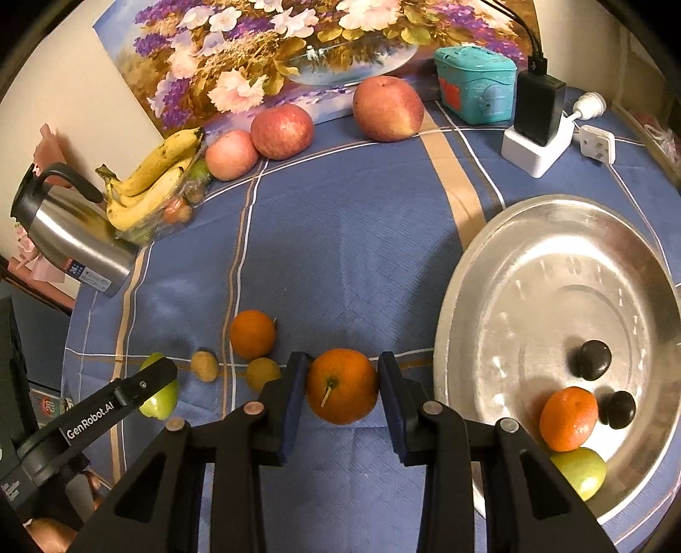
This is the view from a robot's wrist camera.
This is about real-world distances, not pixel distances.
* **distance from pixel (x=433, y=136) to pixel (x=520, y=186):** 106 millimeters
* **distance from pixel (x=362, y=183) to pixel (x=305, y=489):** 255 millimeters
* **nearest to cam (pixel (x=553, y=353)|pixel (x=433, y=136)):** pixel (x=553, y=353)
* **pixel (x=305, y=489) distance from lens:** 141 millimeters
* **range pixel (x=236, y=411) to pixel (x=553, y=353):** 183 millimeters
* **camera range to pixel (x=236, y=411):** 72 millimeters
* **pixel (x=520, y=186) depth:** 177 millimeters
